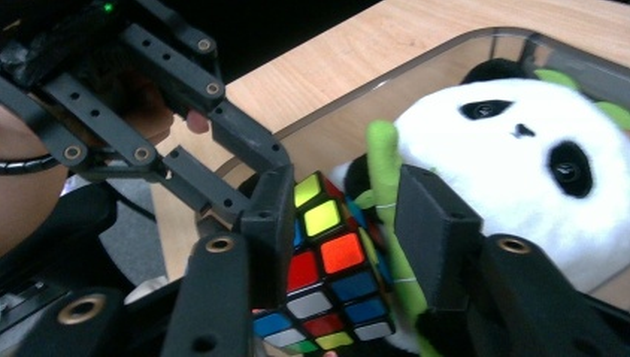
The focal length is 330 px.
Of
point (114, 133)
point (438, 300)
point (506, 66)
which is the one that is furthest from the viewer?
point (506, 66)

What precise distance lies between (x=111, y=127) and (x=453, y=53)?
21.0 cm

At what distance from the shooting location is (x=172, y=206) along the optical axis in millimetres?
382

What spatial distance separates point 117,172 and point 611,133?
8.90 inches

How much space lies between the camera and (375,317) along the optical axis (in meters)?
0.145

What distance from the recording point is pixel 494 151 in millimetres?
155

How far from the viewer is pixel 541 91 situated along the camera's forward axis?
0.558ft

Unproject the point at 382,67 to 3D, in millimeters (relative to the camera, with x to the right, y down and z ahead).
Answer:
(90, -147, 432)

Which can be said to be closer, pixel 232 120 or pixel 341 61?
pixel 232 120

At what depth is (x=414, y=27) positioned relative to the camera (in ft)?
1.543

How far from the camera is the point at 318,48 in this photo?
50.5 centimetres

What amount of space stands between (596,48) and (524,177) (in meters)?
0.328

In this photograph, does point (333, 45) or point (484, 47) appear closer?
point (484, 47)

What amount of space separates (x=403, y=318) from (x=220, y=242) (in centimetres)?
11.1

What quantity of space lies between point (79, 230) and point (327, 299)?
427mm

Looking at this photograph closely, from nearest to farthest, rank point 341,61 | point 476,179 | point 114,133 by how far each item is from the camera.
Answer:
point 114,133, point 476,179, point 341,61

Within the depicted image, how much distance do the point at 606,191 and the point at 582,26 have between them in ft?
1.139

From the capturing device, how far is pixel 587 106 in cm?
16.0

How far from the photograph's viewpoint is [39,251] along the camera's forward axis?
414mm

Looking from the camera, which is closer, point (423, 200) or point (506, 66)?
point (423, 200)

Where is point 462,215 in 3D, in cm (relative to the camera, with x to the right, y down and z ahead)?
(3.5, 0.9, 7.7)

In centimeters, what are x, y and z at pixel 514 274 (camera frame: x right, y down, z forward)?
(3.8, 1.8, 6.1)

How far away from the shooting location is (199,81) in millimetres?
142
